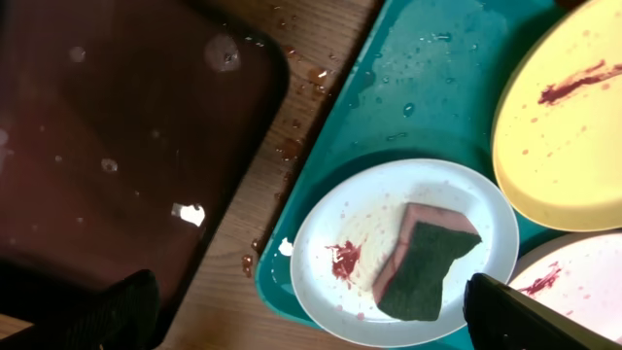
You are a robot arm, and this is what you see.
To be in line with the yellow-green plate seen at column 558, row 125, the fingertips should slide 7.2 inches right.
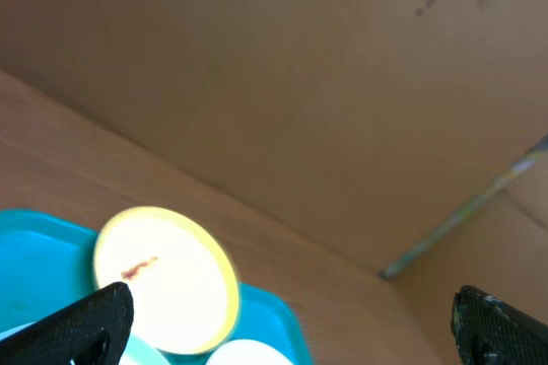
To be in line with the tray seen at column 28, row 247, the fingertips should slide 9.7 inches left.
